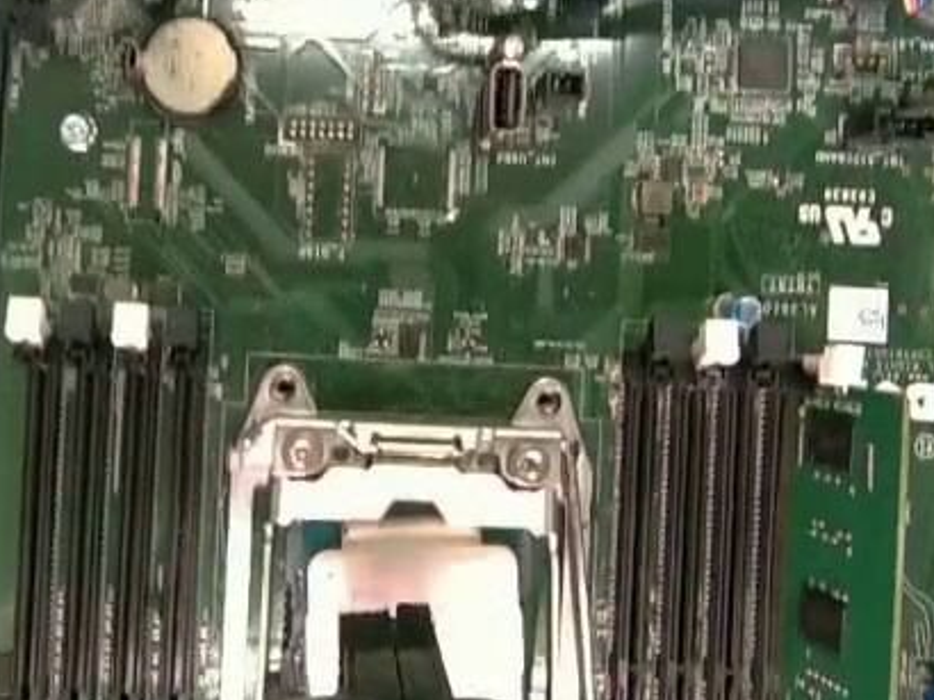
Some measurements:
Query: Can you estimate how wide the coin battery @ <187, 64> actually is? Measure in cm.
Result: 2.1 centimeters
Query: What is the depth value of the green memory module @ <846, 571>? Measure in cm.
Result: 16.9 centimeters
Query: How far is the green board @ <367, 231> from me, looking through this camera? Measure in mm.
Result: 192 millimeters
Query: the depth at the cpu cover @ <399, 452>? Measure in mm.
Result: 185 millimeters
